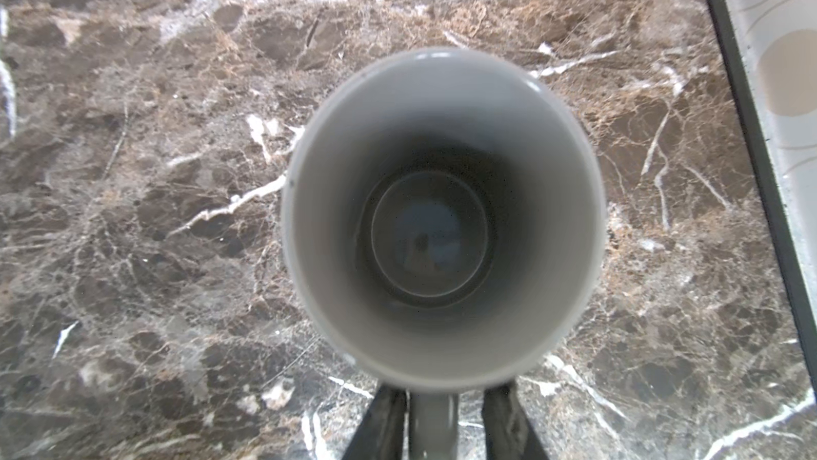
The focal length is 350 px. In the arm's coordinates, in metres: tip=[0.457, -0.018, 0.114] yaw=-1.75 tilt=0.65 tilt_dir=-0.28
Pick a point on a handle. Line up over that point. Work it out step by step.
Handle: pixel (432, 424)
Going straight down, the gripper lands at: (440, 394)
Gap right in the image ~ -0.002 m
Gap up in the image ~ -0.004 m
Image right, in the arm's axes = (cos(yaw), sin(yaw)) = (cos(-1.75), sin(-1.75)) = (-0.178, -0.984)
Image up, in the arm's axes = (-sin(yaw), cos(yaw)) = (0.984, -0.178)
Move = gap right * image right + gap up * image up = -0.002 * (-0.178, -0.984) + (-0.004) * (0.984, -0.178) = (-0.004, 0.003) m
New position = tip + move = (0.457, -0.018) + (-0.004, 0.003) = (0.453, -0.015) m
Length of the move = sqrt((-0.004)**2 + 0.003**2) = 0.005 m
Lined up before moving (within 0.02 m)? 0.005 < 0.02, so yes
